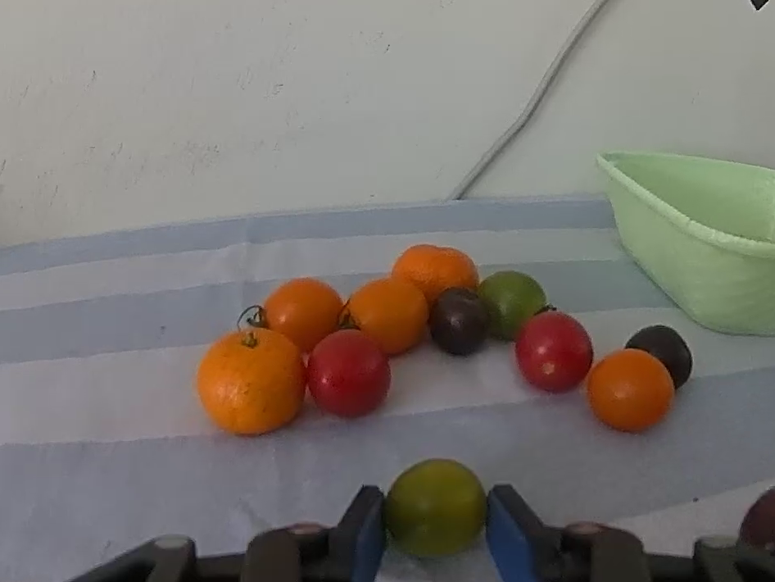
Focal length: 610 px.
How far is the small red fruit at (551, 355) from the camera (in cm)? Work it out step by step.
Physical span ≈ 2.9 cm
Endpoints: (536, 387), (571, 317)
Apparent span = sqrt((571 - 536)^2 + (387 - 317)^2) = 78 px
Distance from the camera = focal length * physical span / apparent span = 610 * 2.9 / 78 = 22.7 cm
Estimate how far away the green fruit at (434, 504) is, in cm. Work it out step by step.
Physical span ≈ 2.4 cm
Endpoints: (434, 459), (434, 556)
Apparent span = 556 - 459 = 97 px
Distance from the camera = focal length * physical span / apparent span = 610 * 2.4 / 97 = 15.1 cm
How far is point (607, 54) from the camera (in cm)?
41.2
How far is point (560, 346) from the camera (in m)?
0.215
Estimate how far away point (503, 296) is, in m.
0.244
